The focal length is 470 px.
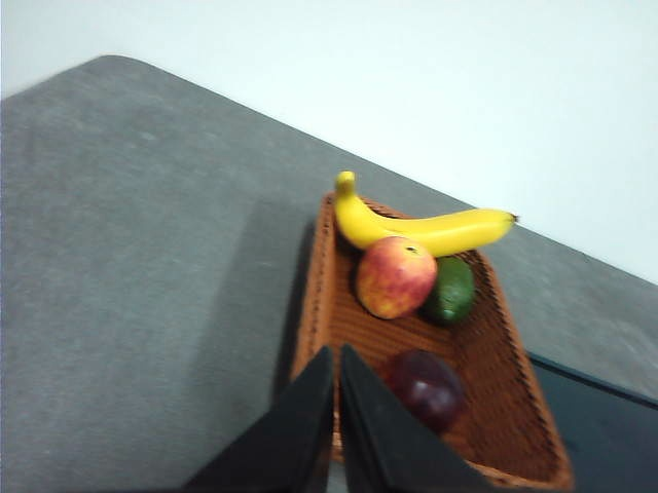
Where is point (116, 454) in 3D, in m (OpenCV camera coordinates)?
(-0.122, 0.115, 0.260)

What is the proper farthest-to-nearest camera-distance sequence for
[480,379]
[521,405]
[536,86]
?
[536,86] → [480,379] → [521,405]

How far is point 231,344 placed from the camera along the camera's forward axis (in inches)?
13.87

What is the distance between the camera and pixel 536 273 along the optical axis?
27.47 inches

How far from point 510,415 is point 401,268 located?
0.14m

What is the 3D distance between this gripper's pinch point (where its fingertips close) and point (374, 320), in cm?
30.9

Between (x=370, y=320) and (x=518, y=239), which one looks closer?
(x=370, y=320)

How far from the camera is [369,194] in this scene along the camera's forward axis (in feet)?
2.21

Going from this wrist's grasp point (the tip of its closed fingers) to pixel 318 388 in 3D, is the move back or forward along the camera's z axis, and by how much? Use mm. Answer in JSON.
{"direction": "back", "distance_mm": 26}

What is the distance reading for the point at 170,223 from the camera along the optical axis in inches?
17.04

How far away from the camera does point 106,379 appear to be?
0.29 meters

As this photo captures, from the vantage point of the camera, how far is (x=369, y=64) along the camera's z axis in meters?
0.69

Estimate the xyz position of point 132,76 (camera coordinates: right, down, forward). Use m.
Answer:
(-0.281, -0.235, 0.644)

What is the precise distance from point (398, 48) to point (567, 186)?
0.37 meters

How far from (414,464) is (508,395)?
0.33 meters

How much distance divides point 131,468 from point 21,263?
172 mm

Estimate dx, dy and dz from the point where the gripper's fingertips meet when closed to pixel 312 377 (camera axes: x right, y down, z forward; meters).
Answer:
(-0.006, -0.001, -0.021)

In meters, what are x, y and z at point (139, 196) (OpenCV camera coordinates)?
(-0.187, -0.048, 0.445)

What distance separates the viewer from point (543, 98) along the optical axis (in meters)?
0.70

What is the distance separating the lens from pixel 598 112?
714mm

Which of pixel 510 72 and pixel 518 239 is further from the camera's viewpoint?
pixel 518 239

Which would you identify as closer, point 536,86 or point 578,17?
point 578,17

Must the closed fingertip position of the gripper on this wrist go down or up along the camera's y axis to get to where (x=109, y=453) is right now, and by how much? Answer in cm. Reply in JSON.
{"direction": "down", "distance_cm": 8.4}

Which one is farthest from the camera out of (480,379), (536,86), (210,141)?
(536,86)

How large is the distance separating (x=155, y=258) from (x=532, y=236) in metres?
0.65

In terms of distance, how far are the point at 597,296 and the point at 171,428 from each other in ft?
2.23

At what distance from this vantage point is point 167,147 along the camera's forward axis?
21.13 inches
